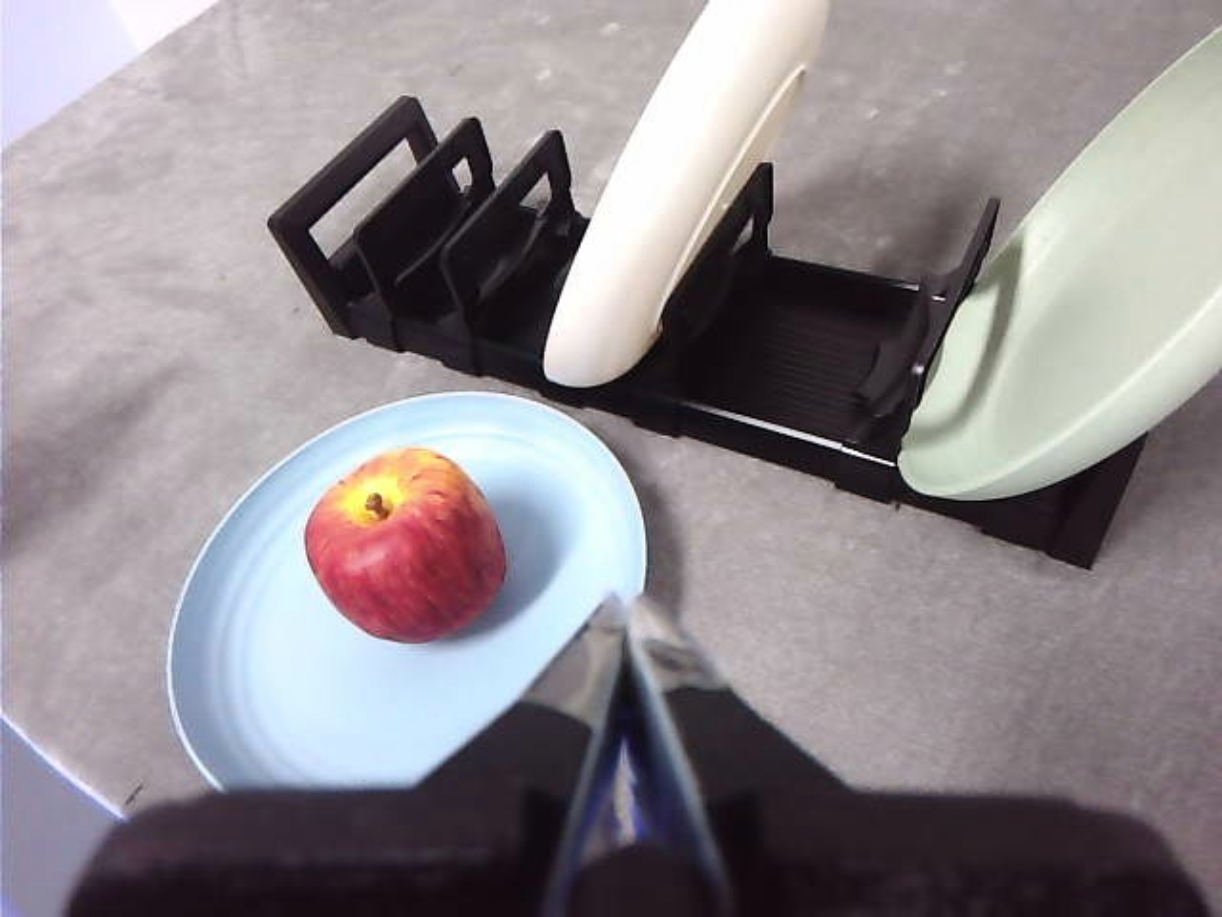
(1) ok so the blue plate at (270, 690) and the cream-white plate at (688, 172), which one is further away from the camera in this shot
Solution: The blue plate is more distant.
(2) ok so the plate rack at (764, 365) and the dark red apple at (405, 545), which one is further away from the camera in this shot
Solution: The plate rack is more distant.
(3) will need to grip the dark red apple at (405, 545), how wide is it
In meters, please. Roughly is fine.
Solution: About 0.07 m, judging by the image.
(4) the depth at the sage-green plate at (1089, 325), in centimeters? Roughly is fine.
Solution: The sage-green plate at (1089, 325) sits about 32 cm away.
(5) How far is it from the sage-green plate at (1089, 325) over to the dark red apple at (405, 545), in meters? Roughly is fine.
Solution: Somewhere around 0.26 m.
